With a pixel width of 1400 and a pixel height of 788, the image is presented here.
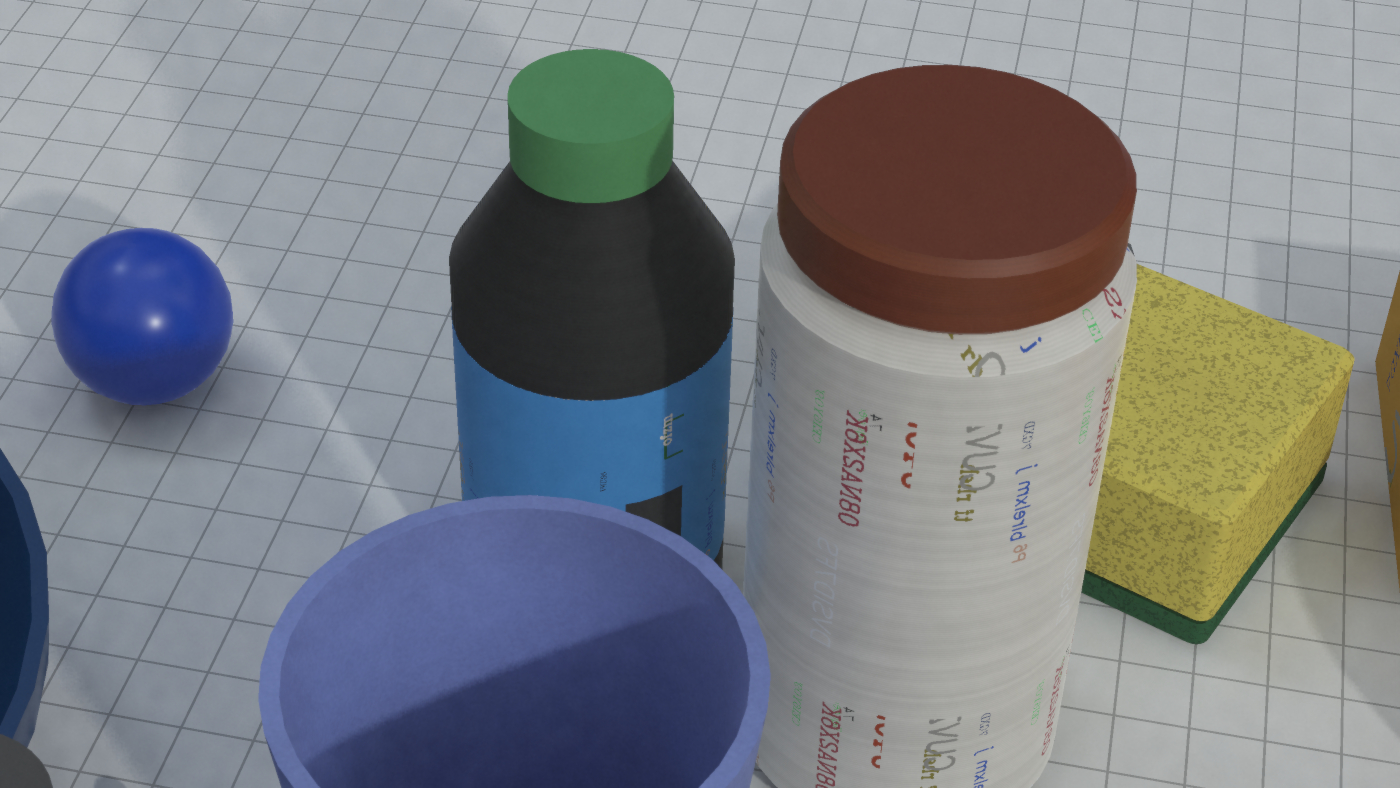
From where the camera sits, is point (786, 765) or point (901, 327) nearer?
point (901, 327)

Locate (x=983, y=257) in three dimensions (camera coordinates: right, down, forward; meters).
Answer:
(0.044, -0.021, 0.378)

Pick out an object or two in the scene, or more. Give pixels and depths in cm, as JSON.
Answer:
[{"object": "jar", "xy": [931, 423], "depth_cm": 39.4}, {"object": "bottle", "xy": [595, 306], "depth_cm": 44.3}]

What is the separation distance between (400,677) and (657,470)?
0.291 ft

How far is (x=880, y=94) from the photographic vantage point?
16.16 inches

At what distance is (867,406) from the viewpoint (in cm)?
39.6

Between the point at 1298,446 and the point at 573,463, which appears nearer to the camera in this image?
the point at 573,463

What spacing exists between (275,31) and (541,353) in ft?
0.857

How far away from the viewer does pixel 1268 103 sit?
0.660m

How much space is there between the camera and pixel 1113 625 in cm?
51.3

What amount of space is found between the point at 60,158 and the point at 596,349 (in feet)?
0.787

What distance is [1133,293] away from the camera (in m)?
0.404

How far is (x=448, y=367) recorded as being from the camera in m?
0.570

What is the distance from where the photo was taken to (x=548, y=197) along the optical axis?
0.441m

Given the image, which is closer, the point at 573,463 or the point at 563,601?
the point at 563,601

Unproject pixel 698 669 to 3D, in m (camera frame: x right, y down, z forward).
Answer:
(0.000, 0.043, 0.386)

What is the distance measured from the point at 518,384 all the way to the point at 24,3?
0.296m

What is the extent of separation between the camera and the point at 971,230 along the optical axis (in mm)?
383
